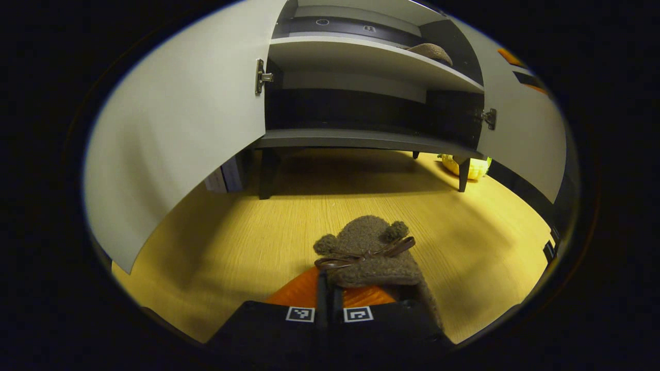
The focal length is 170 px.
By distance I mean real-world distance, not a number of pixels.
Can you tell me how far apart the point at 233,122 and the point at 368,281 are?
18.6 centimetres

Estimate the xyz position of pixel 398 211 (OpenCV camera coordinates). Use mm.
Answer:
(130, 49, 287)

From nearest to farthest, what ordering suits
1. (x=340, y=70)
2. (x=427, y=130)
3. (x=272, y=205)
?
(x=272, y=205), (x=340, y=70), (x=427, y=130)

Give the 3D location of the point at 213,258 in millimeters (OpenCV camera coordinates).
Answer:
(-164, 113, 169)

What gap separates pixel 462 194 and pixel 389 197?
9.42 inches

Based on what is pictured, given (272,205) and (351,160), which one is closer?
(272,205)

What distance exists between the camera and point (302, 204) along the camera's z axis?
298 mm

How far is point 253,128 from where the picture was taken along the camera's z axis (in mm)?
180

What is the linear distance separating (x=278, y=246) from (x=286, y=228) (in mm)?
38

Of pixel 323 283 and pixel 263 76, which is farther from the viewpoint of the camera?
pixel 263 76

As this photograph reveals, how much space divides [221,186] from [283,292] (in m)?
0.319

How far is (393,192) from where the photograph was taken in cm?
34.2

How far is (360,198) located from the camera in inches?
12.62

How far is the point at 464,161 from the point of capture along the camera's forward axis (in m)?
0.297

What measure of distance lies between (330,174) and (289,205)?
0.159 meters

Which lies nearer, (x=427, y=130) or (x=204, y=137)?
(x=204, y=137)

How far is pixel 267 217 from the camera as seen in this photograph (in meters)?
0.260

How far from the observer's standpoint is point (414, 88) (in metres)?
0.406

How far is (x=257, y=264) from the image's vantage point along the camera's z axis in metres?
0.177

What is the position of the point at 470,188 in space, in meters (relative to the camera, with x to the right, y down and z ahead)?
(0.440, 0.001, 0.376)

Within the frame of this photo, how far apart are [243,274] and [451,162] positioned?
1.999 ft

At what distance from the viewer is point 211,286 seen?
0.425ft

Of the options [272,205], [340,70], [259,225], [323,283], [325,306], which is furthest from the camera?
[340,70]
